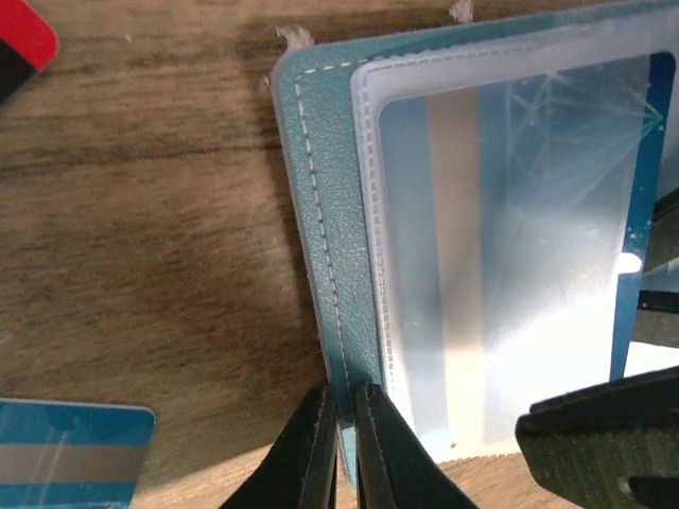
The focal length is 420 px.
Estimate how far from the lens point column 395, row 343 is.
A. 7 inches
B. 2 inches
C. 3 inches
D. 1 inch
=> C
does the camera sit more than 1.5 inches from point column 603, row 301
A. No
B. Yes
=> B
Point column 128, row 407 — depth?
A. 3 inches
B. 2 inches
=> A
